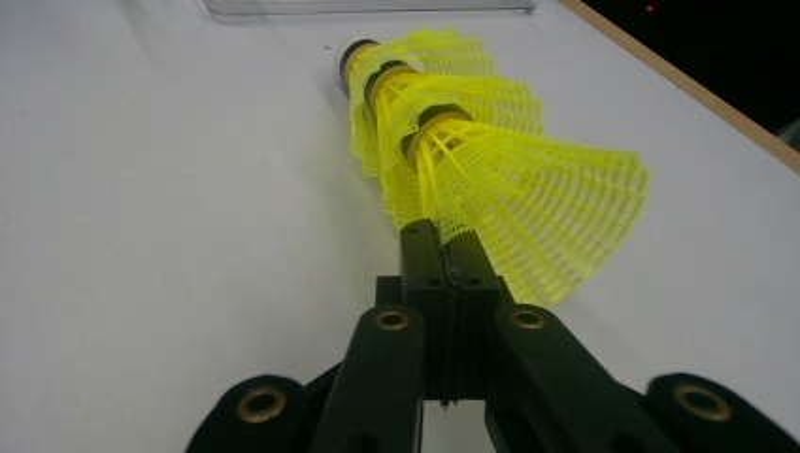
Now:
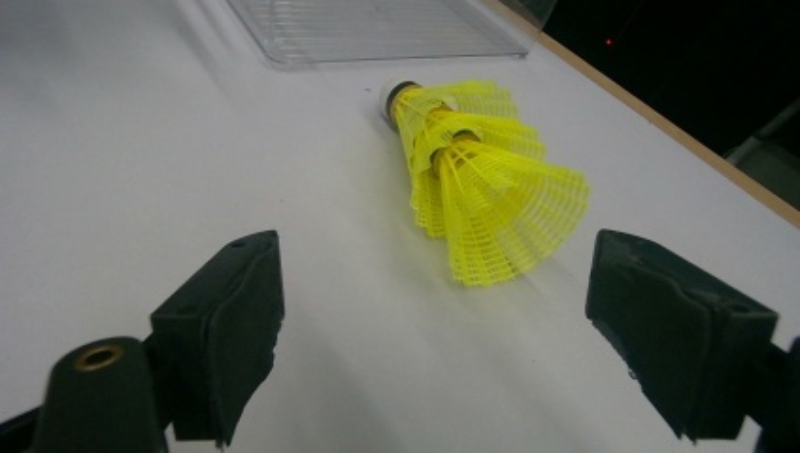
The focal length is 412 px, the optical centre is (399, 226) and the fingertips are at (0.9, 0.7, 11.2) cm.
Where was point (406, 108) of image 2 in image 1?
[358, 74]
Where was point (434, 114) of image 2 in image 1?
[394, 80]
